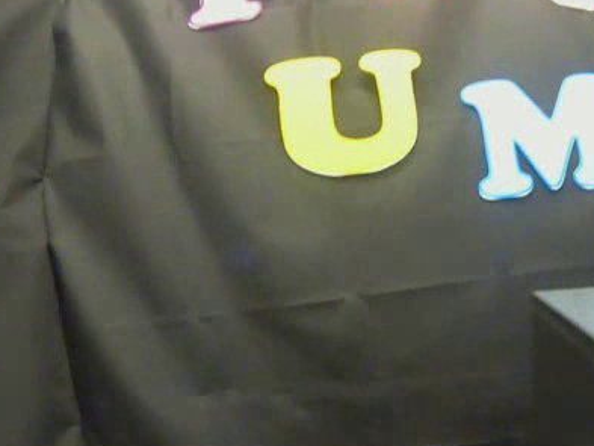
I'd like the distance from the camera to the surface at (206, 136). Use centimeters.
Roughly 84.5cm.
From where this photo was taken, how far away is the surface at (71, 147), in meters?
Roughly 0.798m.
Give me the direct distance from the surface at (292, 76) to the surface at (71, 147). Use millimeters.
Roughly 406mm.
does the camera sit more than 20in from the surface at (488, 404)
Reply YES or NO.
YES.
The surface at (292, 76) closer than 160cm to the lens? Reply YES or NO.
YES.
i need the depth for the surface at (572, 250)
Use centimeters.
Roughly 77.1cm.
